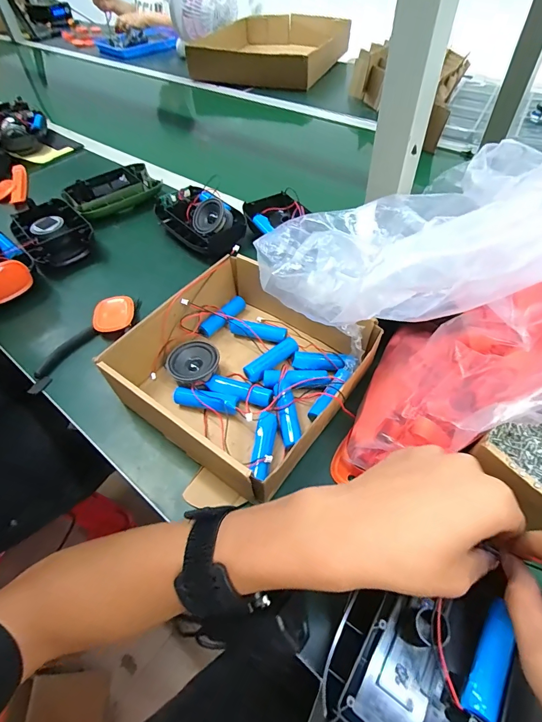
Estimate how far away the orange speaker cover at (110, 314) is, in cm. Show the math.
Edge pixels: (92, 314), (134, 314)
Physical size ≈ 5.4 cm
Apparent size = 134 - 92 = 42 px
Focal length ≈ 370 px
Distance from the camera = focal length · physical size / apparent size = 370 · 5.4 / 42 = 47.6 cm
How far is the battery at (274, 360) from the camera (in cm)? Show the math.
Edge pixels: (246, 378), (295, 341)
Physical size ≈ 6.7 cm
Apparent size = √((295 - 246)² + (378 - 341)²) = 61 px
Distance from the camera = focal length · physical size / apparent size = 370 · 6.7 / 61 = 40.6 cm
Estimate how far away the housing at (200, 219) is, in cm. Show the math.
Edge pixels: (162, 196), (237, 245)
Physical size ≈ 13.8 cm
Apparent size = √((237 - 162)² + (245 - 196)²) = 90 px
Distance from the camera = focal length · physical size / apparent size = 370 · 13.8 / 90 = 56.7 cm
